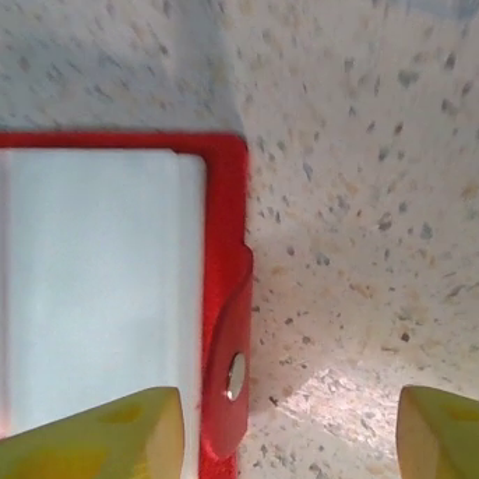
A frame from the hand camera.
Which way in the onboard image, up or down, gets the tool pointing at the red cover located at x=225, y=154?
Camera frame says up.

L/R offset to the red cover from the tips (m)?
0.017 metres left or so.

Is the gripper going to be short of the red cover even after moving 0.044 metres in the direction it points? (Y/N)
Y

